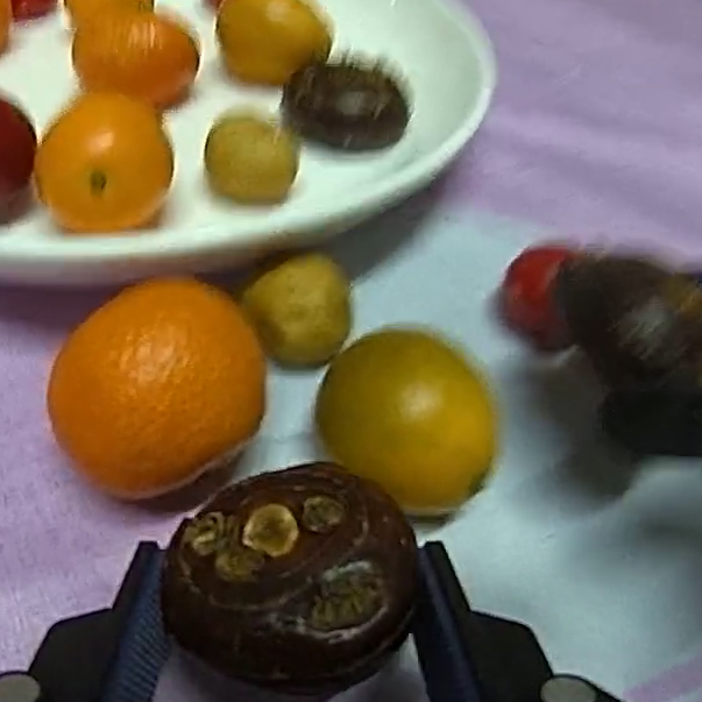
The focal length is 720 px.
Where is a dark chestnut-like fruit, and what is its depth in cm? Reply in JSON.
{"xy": [289, 575], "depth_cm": 10.4}
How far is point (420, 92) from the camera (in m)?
0.243
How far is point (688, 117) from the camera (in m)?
0.294
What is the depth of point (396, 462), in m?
0.137
